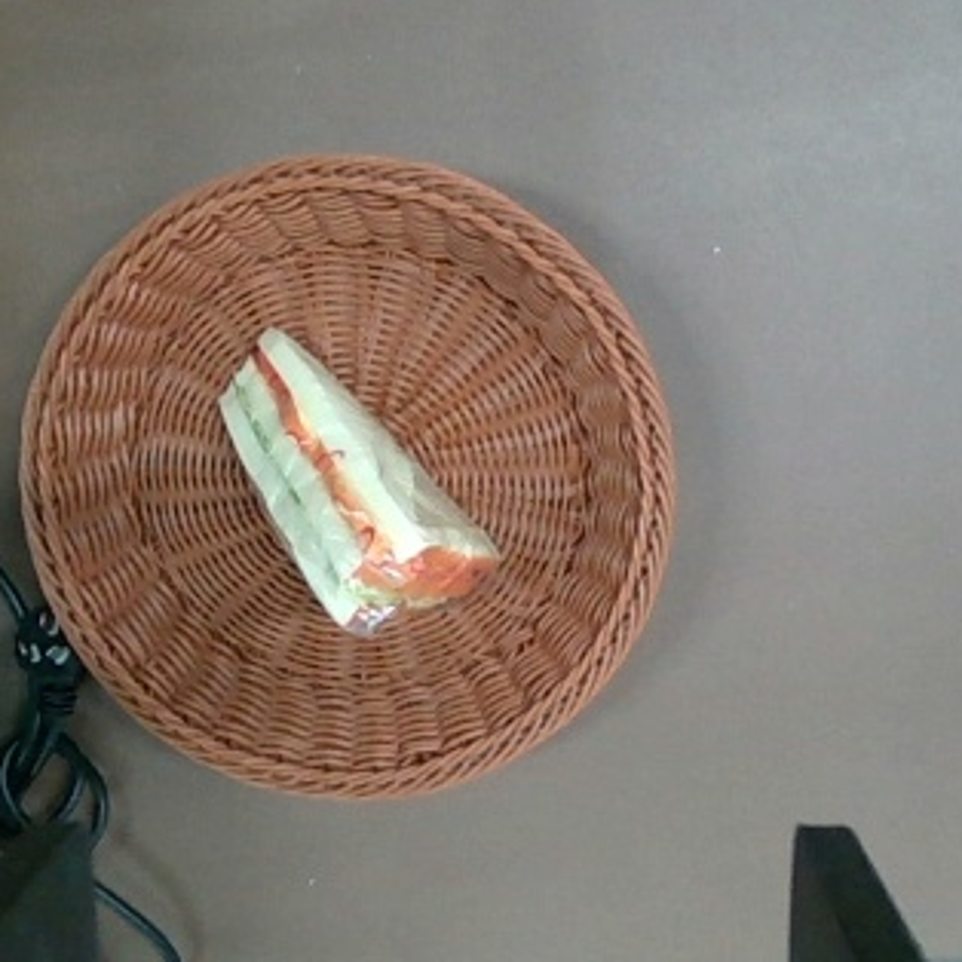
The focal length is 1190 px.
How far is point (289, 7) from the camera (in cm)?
55.0
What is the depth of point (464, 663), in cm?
58.6
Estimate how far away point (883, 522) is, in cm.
59.2
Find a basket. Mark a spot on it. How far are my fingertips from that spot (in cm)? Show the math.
Where the fingertips would meet: at (453, 843), depth ≈ 16.3 cm
Basket: at (136, 602), depth ≈ 56.4 cm
Ahead = object depth - fingertip depth = 56.4 - 16.3 = 40.1 cm
Right of the fingertips ≈ -18.0 cm
Down from the fingertips ≈ 1.4 cm
Distance = √(ahead² + right² + down²) = √(40.1² + (-18.0)² + 1.4²) = 44.0 cm
